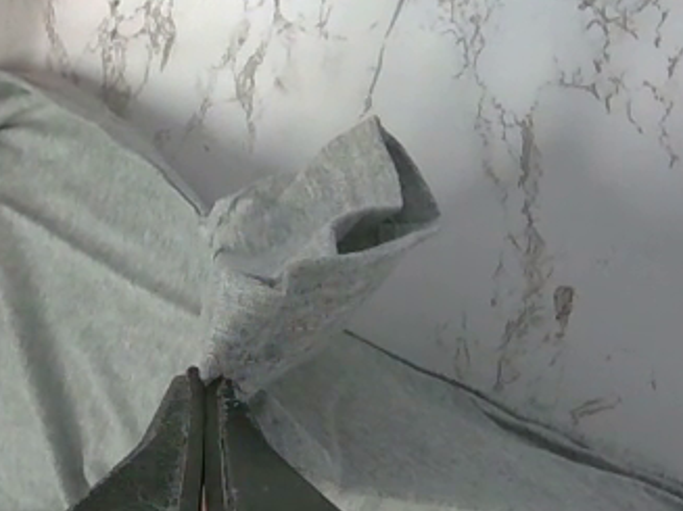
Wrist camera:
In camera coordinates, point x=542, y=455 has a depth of 308 millimeters.
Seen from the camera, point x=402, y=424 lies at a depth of 324 millimeters.
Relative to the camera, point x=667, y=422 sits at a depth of 298 millimeters.
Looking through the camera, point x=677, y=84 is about 304 millimeters away.
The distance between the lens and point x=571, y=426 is 315 millimeters.
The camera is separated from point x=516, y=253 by 331 millimeters.
